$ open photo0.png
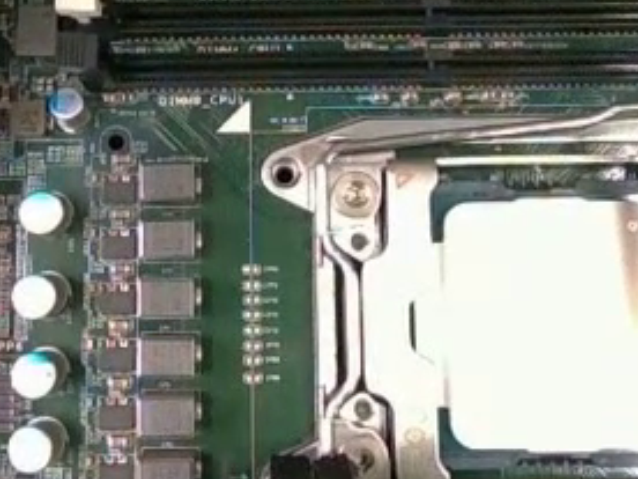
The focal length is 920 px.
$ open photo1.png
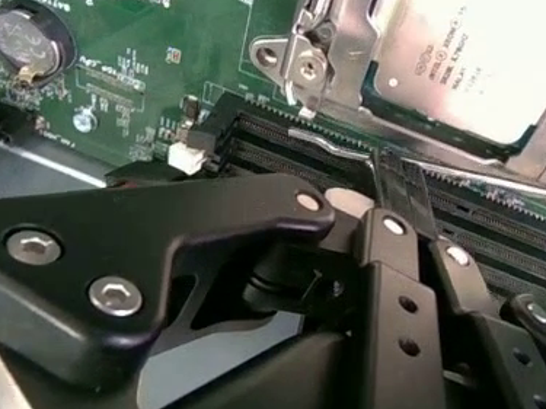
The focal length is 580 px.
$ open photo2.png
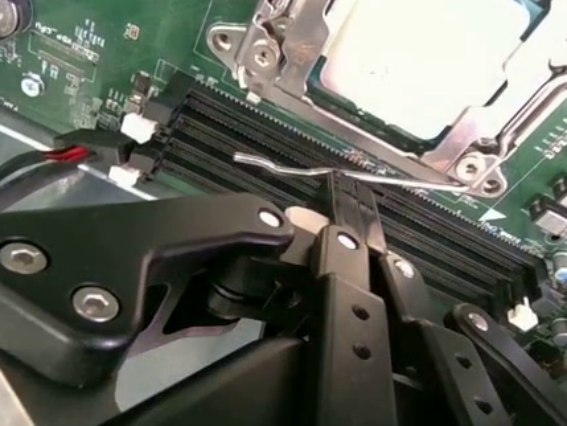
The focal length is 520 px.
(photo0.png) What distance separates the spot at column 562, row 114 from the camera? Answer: 6.8 in
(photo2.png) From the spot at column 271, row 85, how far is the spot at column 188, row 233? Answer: 2.8 in
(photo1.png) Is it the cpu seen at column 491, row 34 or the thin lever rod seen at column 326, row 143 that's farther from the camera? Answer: the thin lever rod
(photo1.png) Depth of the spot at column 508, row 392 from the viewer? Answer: 3.2 in
